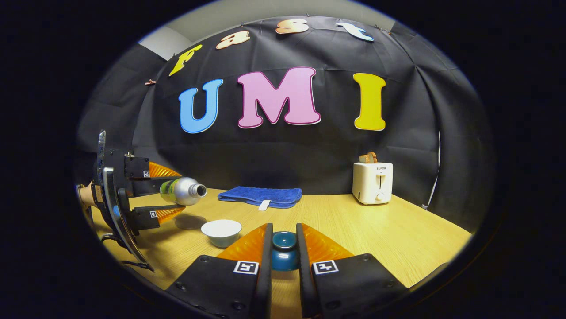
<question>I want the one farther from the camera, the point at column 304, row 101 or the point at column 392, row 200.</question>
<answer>The point at column 304, row 101.</answer>
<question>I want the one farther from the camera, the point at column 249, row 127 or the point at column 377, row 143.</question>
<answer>The point at column 249, row 127.</answer>
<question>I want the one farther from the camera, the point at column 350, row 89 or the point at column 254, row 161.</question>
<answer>The point at column 254, row 161.</answer>
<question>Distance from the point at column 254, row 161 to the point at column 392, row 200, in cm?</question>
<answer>61.5 centimetres.</answer>
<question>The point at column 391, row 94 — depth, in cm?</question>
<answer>40.5 centimetres.</answer>
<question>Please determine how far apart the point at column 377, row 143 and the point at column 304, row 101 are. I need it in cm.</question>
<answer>36.6 centimetres.</answer>
